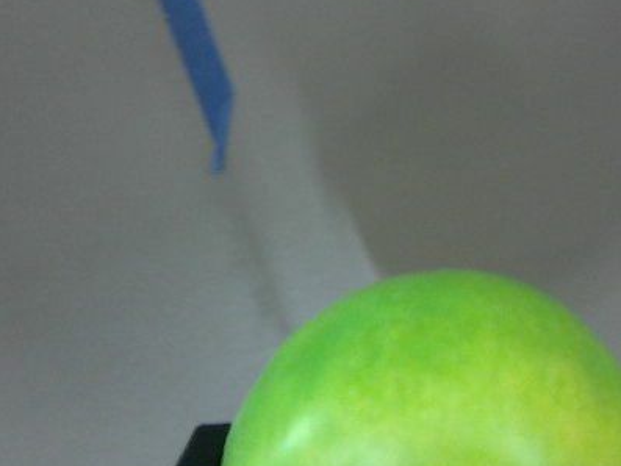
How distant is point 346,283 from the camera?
0.658 ft

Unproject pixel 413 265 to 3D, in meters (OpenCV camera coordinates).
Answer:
(0.028, 0.009, 0.195)

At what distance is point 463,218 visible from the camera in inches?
7.42

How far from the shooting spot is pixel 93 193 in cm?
20.2

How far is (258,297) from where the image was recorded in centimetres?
20.6

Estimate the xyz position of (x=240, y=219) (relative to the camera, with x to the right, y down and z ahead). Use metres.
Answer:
(-0.019, -0.004, 0.199)

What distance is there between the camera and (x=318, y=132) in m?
0.186

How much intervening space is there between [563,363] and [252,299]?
10.6 centimetres

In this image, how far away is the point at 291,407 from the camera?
12.6 cm

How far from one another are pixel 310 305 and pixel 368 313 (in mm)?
72

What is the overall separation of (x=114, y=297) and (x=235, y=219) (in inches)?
1.71

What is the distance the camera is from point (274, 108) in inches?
7.32

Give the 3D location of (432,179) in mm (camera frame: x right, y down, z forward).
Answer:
(32, -14, 186)

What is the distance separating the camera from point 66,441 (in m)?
0.234

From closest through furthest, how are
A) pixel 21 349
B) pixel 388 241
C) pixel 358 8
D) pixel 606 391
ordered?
pixel 606 391 < pixel 358 8 < pixel 388 241 < pixel 21 349

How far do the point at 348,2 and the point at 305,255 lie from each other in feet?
0.223

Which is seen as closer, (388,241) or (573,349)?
(573,349)

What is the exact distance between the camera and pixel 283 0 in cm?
17.6

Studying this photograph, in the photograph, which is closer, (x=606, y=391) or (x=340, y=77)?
(x=606, y=391)

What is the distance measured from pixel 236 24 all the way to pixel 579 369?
115mm

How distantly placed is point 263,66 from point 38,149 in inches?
2.60

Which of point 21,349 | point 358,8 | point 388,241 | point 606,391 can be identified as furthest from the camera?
point 21,349

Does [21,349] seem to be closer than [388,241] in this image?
No
